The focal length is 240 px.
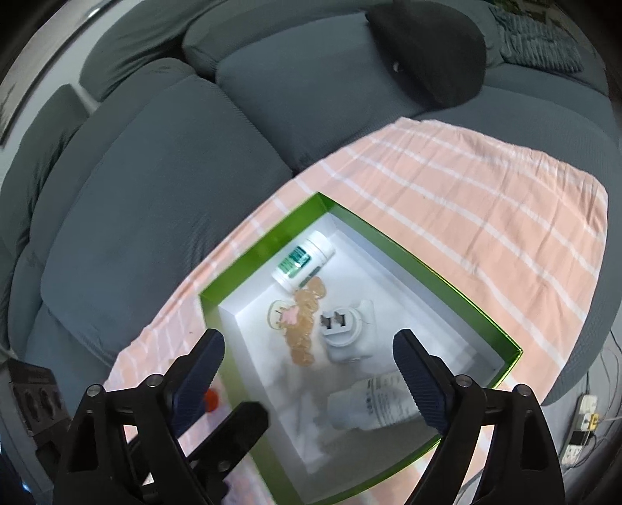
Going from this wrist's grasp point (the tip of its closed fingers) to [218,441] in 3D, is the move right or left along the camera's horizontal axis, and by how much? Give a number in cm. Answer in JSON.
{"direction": "left", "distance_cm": 3.9}

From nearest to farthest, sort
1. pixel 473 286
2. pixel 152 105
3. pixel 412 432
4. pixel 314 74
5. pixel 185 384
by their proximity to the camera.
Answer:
pixel 185 384
pixel 412 432
pixel 473 286
pixel 152 105
pixel 314 74

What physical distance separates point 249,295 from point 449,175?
1.082ft

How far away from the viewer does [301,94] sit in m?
0.38

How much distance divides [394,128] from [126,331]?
0.71m

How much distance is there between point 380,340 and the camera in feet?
0.72

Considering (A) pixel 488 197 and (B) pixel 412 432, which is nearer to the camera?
(B) pixel 412 432

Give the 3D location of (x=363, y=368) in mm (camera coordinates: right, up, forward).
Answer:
(52, -99, 211)

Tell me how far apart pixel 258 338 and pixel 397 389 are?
19.2 centimetres

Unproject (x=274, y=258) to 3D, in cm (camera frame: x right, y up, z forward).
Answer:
(-4.4, 1.0, 30.5)

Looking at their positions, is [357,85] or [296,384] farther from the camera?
[357,85]

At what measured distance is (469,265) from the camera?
0.705 ft

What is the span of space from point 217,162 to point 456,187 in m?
0.38

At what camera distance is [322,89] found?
38.1cm

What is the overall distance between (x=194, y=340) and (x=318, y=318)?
221 millimetres

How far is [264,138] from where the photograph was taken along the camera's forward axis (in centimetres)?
41.8

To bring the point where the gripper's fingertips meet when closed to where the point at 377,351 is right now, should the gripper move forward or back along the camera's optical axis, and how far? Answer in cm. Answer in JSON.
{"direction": "forward", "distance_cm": 8.5}

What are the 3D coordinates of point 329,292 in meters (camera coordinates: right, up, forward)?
(0.025, -0.031, 0.279)

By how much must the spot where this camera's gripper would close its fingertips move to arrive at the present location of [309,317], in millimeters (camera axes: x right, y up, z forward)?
(0, -19, 125)

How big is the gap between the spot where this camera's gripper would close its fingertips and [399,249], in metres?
0.11

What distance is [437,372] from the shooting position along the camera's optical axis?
0.07m

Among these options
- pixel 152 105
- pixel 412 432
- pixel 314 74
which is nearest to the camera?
pixel 412 432

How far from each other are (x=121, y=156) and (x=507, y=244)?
59.7 cm

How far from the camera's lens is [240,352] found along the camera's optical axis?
265 mm

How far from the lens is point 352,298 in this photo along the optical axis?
260mm

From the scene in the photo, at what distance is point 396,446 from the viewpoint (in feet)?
0.50
